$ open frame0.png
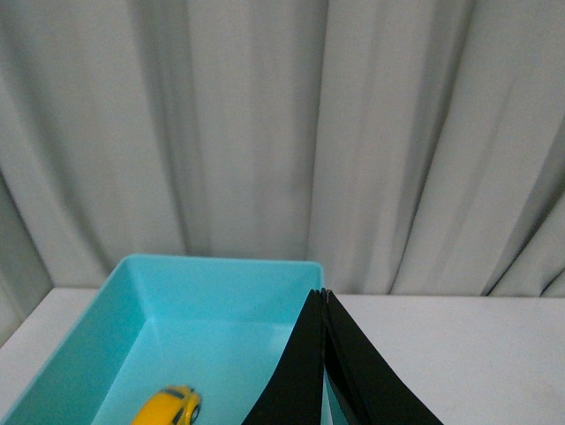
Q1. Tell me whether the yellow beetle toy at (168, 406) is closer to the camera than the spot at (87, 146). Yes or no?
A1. Yes.

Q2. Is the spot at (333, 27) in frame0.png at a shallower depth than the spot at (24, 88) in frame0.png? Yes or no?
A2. Yes.

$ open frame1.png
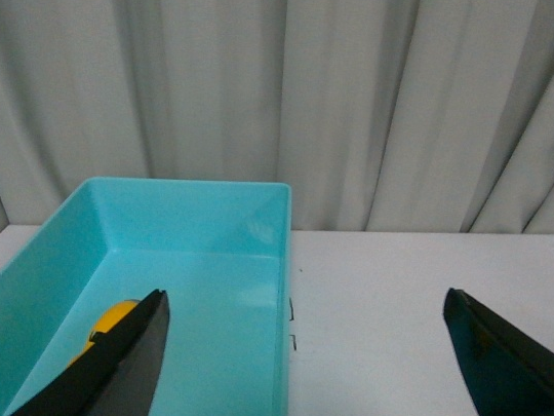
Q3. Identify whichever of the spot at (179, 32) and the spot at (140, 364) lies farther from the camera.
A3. The spot at (179, 32).

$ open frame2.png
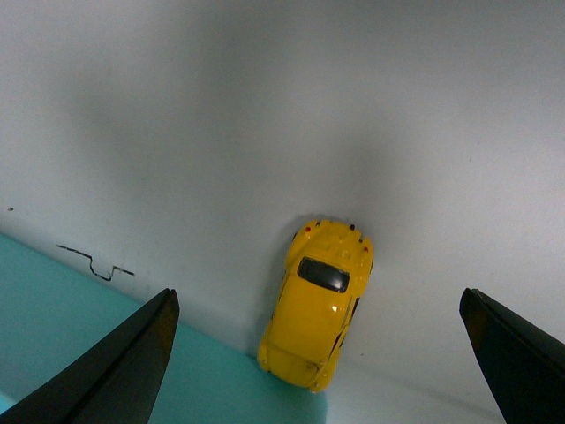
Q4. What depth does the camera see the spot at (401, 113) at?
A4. 17.2 centimetres.

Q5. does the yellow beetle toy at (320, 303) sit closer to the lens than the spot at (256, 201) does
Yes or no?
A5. Yes.

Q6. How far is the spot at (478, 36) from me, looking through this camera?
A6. 15.6 centimetres.

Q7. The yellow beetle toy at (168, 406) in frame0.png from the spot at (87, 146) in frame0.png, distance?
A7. 28.9 centimetres.

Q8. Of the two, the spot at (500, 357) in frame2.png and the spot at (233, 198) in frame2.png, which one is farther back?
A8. The spot at (233, 198) in frame2.png.

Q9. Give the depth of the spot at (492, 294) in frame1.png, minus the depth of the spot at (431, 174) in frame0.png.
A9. 8.7 centimetres.

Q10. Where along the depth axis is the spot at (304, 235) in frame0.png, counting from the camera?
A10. 45.0 centimetres.

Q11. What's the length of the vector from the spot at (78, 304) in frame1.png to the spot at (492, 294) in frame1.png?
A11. 46.6 centimetres.

